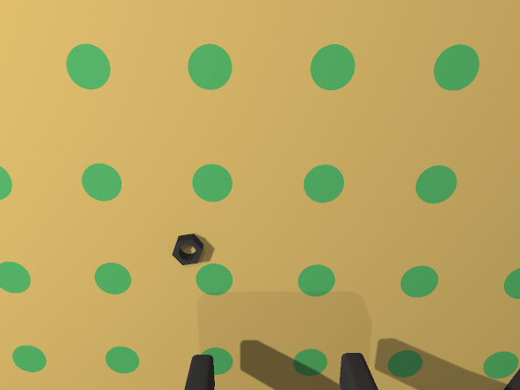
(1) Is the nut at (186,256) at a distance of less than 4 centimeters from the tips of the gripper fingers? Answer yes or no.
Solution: no
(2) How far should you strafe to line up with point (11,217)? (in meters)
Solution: Close to 0.095 meters left.
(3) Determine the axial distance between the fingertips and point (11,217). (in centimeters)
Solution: About 2.2 centimeters.
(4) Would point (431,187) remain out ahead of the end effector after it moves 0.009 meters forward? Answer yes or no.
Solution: yes
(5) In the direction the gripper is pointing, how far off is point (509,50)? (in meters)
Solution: 0.022 meters more.
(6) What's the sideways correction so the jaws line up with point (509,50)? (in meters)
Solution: Best guess: 0.069 meters right.
